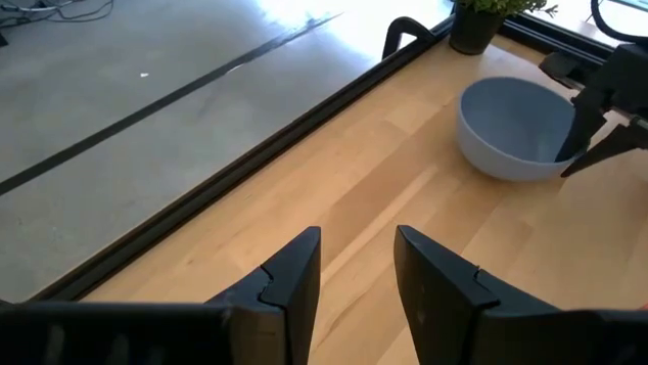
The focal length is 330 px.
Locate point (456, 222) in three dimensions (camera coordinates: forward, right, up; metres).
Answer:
(0.380, 0.153, -0.046)

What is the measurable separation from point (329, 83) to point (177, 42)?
105.6 centimetres

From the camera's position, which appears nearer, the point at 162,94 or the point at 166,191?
the point at 166,191

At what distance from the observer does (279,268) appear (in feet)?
0.244

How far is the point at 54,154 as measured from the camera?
5.074ft

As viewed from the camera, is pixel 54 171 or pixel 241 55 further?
pixel 241 55

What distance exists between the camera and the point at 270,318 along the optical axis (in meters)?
0.053

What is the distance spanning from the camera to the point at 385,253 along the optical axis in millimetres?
355

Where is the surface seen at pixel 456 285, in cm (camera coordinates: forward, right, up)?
(6.5, 2.6, -2.0)

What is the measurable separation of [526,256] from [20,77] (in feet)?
8.299

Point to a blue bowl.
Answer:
(513, 127)

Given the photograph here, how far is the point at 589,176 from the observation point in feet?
1.395

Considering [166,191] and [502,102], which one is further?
[166,191]

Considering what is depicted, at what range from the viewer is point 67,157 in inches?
60.71

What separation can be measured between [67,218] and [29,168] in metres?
0.382

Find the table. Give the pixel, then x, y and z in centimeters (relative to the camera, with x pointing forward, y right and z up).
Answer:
(478,211), at (39.0, 18.4, -3.4)

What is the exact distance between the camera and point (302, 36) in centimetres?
219.8

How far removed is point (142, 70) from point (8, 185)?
895 mm

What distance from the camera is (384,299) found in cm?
32.6
